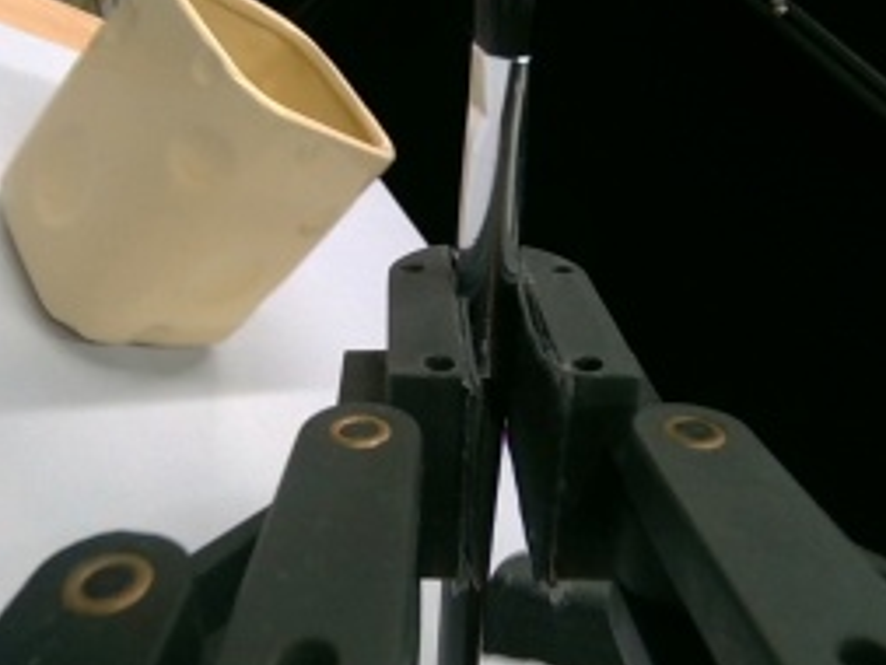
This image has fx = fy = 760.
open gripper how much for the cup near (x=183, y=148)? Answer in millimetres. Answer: 98 millimeters
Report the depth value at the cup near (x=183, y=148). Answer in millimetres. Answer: 215 millimeters
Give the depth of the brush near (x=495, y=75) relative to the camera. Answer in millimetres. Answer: 89 millimeters
